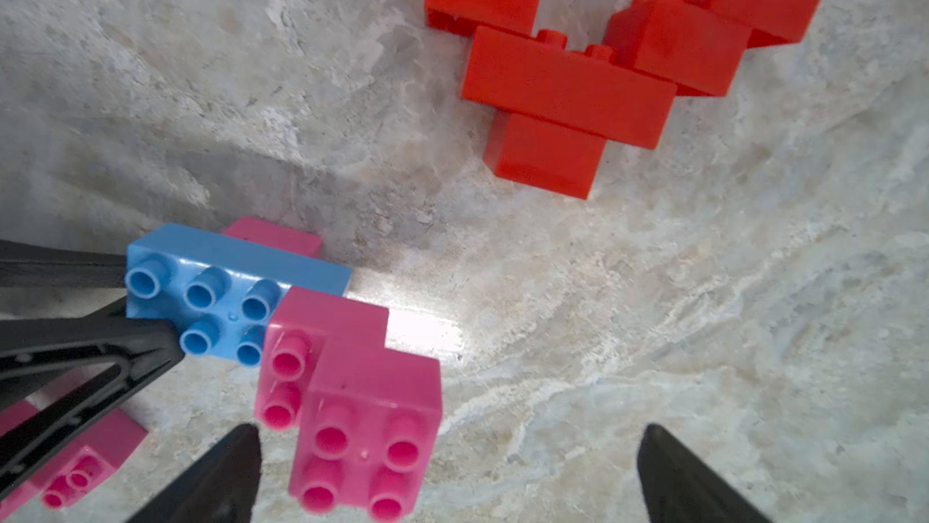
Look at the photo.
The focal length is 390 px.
> Which side of the blue lego brick near (207, 280) is the inner side, facing the square pink plastic brick near (371, 419), in the image, left or right?
right
> If the arm adds an item to the right end of the row formed by the square pink plastic brick near (371, 419) and the blue lego brick near (207, 280), which one does it go next to, the square pink plastic brick near (371, 419) or the blue lego brick near (207, 280)?
the square pink plastic brick
